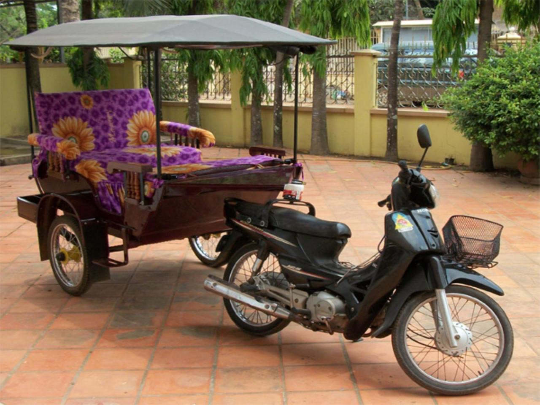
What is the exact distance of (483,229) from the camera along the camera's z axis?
3920mm

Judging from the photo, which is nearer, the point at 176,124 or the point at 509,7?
the point at 176,124

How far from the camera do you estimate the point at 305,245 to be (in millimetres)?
4430

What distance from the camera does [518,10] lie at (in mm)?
10633

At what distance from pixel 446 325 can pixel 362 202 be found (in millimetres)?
5023

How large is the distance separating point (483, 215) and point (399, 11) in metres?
4.68

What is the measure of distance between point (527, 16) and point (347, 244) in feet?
19.0

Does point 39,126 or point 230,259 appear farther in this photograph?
point 39,126

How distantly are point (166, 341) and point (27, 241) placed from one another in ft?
10.3

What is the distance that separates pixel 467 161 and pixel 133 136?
6.49m

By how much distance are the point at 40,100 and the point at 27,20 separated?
705 centimetres

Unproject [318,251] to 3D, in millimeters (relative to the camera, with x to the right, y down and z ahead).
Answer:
(302, 307, 4414)

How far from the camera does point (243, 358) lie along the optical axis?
177 inches

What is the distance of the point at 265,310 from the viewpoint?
4.46 m

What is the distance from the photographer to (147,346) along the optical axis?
470 centimetres

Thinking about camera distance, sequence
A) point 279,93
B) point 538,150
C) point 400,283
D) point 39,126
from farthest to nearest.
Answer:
point 279,93, point 538,150, point 39,126, point 400,283

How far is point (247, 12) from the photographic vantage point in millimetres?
12758

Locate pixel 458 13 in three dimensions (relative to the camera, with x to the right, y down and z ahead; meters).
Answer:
(2.83, -2.83, 10.56)

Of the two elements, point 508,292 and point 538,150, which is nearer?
point 508,292

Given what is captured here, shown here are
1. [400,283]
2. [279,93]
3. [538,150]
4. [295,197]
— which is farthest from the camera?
[279,93]

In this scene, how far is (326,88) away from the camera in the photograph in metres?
13.1

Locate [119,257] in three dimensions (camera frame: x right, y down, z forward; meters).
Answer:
(-1.43, 0.52, 6.70)

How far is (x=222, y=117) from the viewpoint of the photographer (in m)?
14.4
